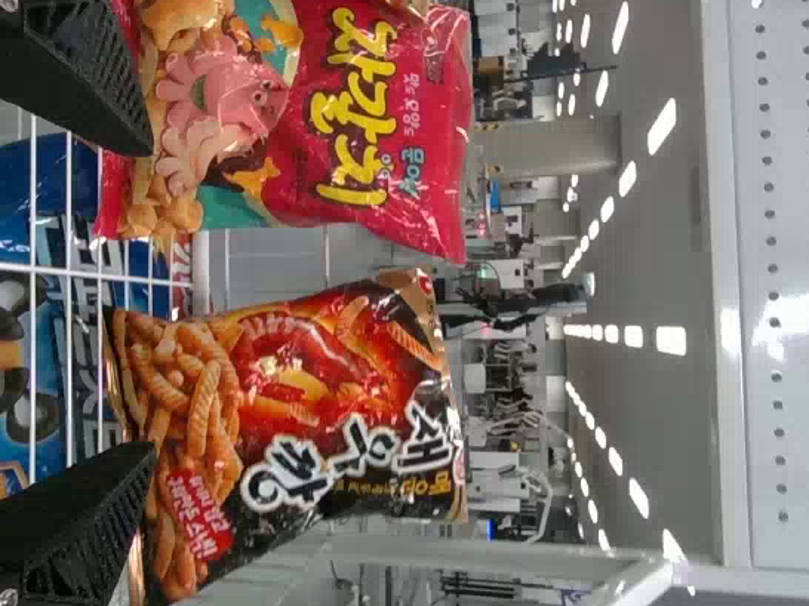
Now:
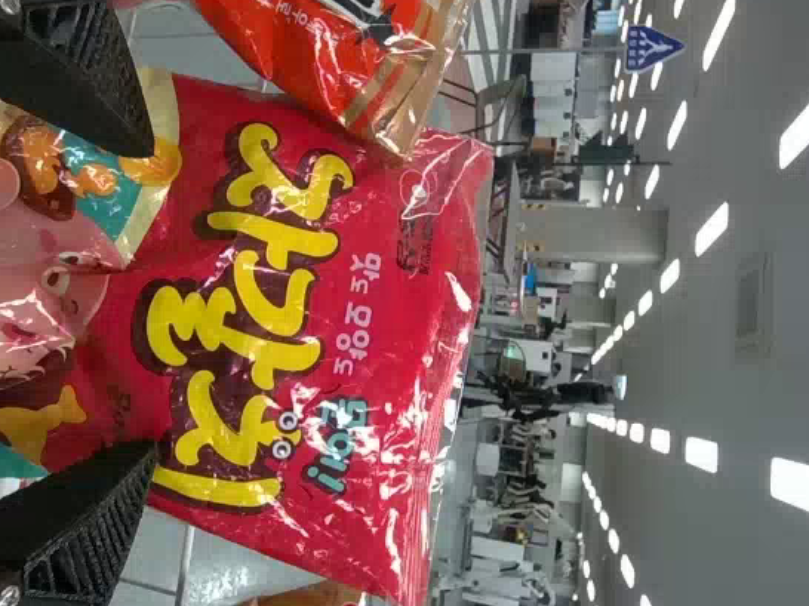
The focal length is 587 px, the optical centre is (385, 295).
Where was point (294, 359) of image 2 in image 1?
[384, 127]
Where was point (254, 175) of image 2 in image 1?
[346, 34]
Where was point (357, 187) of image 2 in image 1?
[399, 38]
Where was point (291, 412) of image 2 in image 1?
[387, 154]
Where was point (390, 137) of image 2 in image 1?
[414, 7]
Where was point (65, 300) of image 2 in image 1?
[266, 107]
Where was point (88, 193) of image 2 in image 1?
[265, 52]
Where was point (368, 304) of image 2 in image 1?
[416, 99]
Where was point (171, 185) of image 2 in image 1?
[300, 47]
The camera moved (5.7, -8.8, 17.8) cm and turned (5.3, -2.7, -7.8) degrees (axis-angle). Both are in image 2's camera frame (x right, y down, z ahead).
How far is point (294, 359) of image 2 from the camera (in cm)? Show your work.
Match in image 1: (384, 127)
Lens distortion: small
Corrected for the turn = (384, 127) rotated by (-5.3, 2.7, 7.8) degrees = (430, 187)
Disparity in y = 187 - 359 = -172 px
Pixels from centre = 187 - 295 = -108 px
Depth = (focal length * move down - pixels from centre * move ahead) / disparity = (587 * (-8.8) - (-108) * 17.8) / (-172) = (-5165.6 - (-1922.4)) / (-172) = -3243.2 / (-172) = 18.9 cm
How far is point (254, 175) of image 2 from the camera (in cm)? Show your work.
Match in image 1: (346, 34)
Lens distortion: small
Corrected for the turn = (346, 34) rotated by (-5.3, 2.7, 7.8) degrees = (405, 96)
Disparity in x = 405 - 254 = 151 px
Pixels from centre = 405 - 385 = 20 px
Depth = (focal length * move right - pixels from centre * move ahead) / disparity = (587 * 5.7 - 20 * 17.8) / 151 = (3345.9 - 356) / 151 = 2989.9 / 151 = 19.8 cm
